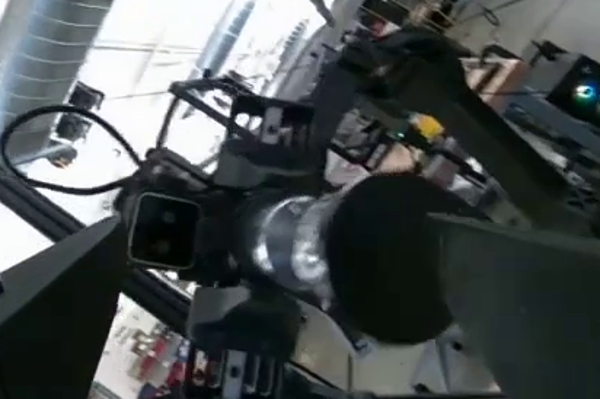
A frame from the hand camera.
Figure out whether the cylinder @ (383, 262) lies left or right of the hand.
right
